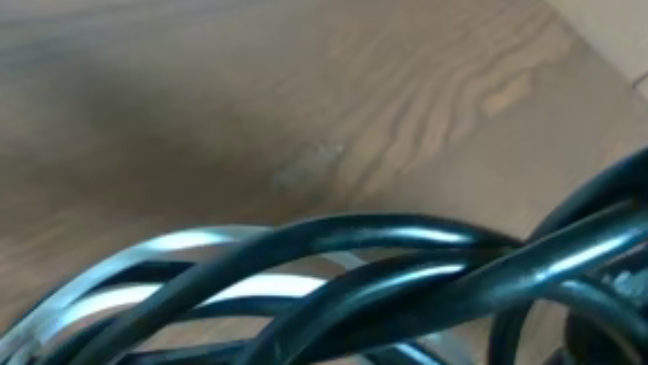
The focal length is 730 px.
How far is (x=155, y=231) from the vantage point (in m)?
0.438

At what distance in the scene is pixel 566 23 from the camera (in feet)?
2.981

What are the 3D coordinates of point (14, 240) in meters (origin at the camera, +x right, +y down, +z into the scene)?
(-0.171, 0.033, 0.383)

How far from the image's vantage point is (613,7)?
885 millimetres

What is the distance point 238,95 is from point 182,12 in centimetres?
8.6

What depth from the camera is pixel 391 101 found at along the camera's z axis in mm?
639

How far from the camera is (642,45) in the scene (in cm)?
88.3

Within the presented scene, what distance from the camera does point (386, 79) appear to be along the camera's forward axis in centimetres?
65.3

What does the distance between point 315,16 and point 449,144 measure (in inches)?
6.36

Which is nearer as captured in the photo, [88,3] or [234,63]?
[88,3]

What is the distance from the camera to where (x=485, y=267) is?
9.8 centimetres

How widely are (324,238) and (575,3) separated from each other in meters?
0.880

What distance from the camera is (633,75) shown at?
90.1cm

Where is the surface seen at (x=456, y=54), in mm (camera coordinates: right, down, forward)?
(126, -126, 739)

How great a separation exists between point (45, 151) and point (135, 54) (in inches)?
4.62

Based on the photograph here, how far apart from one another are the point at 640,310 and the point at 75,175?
0.378m

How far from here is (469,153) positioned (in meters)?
0.654

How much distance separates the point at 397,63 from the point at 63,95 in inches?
12.85

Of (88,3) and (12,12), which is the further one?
(88,3)

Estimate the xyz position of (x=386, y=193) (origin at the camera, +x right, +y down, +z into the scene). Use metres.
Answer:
(0.045, 0.008, 0.567)

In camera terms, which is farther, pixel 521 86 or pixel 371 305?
pixel 521 86

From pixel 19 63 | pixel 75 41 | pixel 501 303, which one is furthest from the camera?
pixel 75 41

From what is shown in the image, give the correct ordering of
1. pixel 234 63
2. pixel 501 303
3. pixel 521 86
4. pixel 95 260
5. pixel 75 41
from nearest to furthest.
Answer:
pixel 501 303
pixel 95 260
pixel 75 41
pixel 234 63
pixel 521 86
